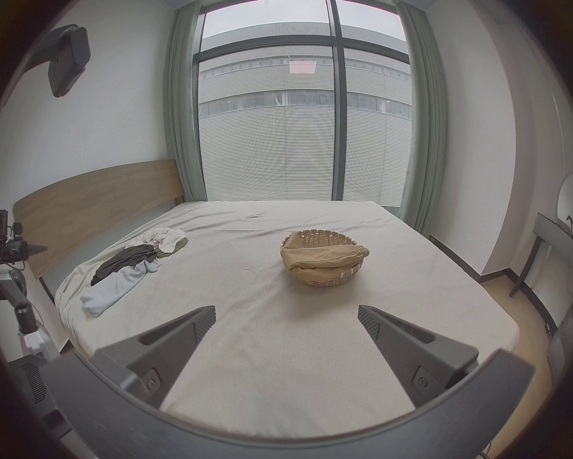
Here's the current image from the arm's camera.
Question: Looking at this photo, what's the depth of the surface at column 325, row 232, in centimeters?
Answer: 61.2 centimetres

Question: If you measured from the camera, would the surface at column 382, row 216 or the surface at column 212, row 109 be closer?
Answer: The surface at column 382, row 216

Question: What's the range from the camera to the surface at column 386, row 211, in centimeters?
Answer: 108.0 centimetres

